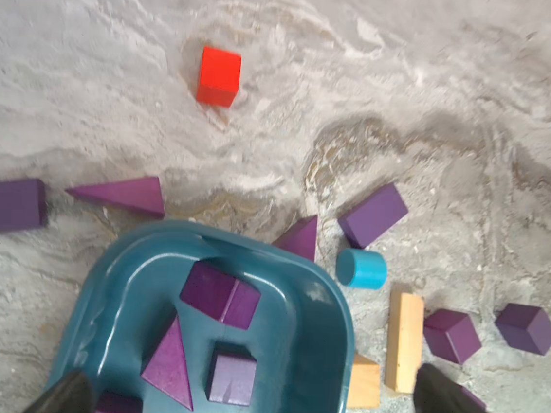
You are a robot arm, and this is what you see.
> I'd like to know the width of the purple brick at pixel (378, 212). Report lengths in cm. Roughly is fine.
Probably around 3cm.
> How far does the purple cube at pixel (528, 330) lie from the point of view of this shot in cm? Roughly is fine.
Maybe 29cm.
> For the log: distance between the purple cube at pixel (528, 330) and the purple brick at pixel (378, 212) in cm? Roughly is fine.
Roughly 17cm in a straight line.
